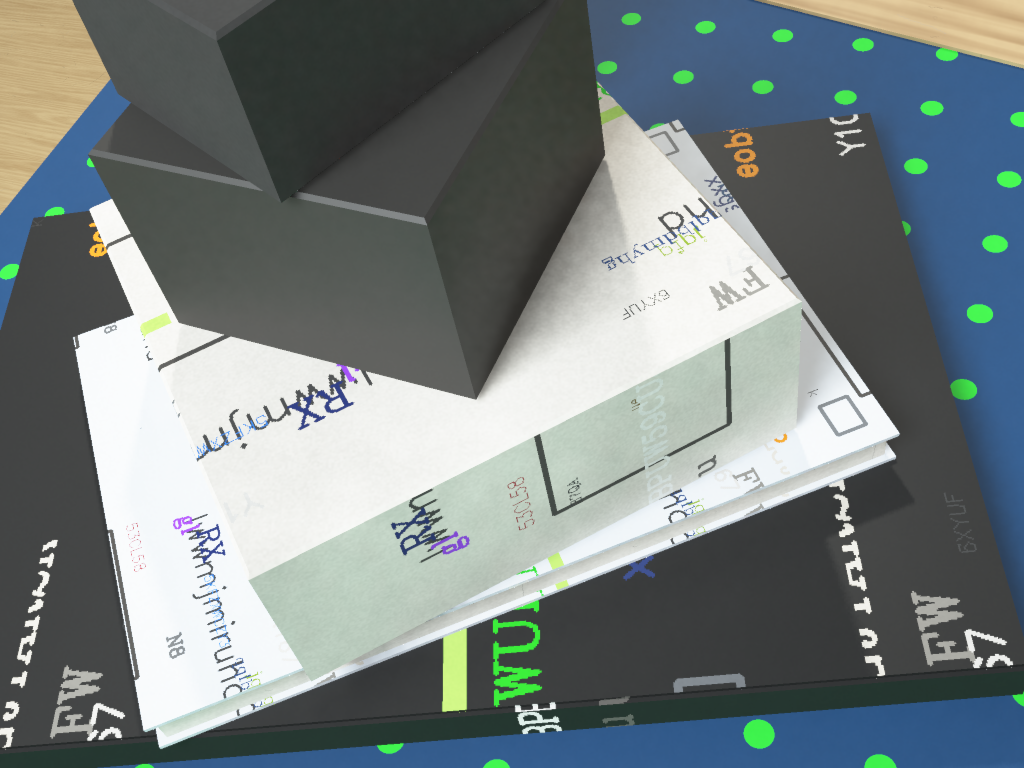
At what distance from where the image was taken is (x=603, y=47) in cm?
41.6

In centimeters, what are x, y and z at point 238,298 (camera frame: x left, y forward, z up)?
(5.4, 25.5, 1.7)

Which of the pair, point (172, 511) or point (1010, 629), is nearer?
point (1010, 629)

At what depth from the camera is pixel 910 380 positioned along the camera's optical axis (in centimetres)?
30.4

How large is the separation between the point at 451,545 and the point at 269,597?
3.8cm

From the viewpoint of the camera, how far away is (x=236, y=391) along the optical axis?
26.0 cm

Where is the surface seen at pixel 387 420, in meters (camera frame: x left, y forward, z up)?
(0.024, 0.250, -0.007)

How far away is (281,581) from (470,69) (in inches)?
3.93

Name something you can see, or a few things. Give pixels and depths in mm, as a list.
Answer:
- box (383, 218): 215 mm

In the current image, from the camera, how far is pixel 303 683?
0.277 m

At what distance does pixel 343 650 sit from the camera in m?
0.264

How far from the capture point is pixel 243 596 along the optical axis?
0.926 ft

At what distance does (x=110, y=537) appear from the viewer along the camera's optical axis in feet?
0.976

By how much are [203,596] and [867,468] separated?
0.151 metres

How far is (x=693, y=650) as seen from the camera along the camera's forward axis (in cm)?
27.0

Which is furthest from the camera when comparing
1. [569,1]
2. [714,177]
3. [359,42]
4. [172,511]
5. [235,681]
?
[714,177]

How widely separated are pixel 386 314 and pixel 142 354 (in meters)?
0.118
